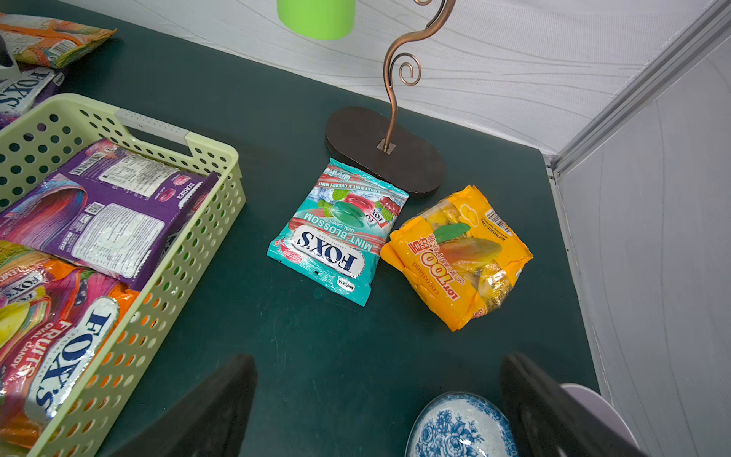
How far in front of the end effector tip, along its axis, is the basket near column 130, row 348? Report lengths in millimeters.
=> 88 mm
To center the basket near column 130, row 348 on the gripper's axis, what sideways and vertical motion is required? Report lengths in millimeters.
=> 211 mm to the left, 101 mm down
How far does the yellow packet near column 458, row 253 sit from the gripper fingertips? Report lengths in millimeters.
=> 267 mm
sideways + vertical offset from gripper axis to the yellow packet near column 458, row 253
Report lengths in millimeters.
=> 108 mm to the right, 97 mm down
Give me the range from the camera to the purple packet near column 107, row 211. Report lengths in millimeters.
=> 265 mm
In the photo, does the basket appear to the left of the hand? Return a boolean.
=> true
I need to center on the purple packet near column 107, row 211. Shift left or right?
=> left
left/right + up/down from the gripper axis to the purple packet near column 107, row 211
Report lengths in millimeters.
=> 279 mm to the left, 22 mm down
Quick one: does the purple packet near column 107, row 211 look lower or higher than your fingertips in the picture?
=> higher
